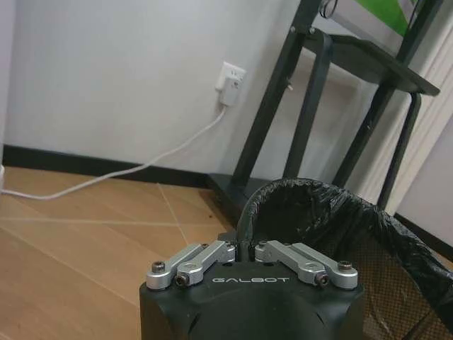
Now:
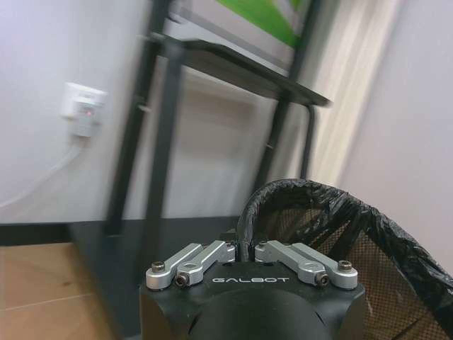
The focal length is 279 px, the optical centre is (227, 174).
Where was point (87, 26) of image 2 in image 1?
[244, 17]
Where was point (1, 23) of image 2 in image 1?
[192, 16]
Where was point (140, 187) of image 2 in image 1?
hidden
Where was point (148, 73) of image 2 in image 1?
[292, 58]
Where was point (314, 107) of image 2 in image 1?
[420, 95]
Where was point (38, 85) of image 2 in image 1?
[204, 63]
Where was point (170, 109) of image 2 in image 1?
[317, 91]
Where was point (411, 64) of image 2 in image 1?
out of view
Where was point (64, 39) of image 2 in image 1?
[227, 27]
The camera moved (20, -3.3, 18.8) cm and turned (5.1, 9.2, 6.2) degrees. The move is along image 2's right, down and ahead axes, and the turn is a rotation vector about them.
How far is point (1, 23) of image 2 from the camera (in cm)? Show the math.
Same point in image 1: (192, 16)
Lens distortion: small
Corrected for the turn = (192, 16) rotated by (-5.1, -9.2, -6.2) degrees = (132, 49)
Disparity in x = 132 - 1 = 131 px
Pixels from centre = 132 - 227 = -95 px
Depth = (focal length × move right - pixels from centre × move ahead) / disparity = (279 × 20 - (-95) × 18.8) / 131 = (5580 - (-1786)) / 131 = 7366 / 131 = 56.2 cm
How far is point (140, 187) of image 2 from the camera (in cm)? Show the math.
Same point in image 1: hidden, so can't triangulate
Depth ≈ 86.6 cm
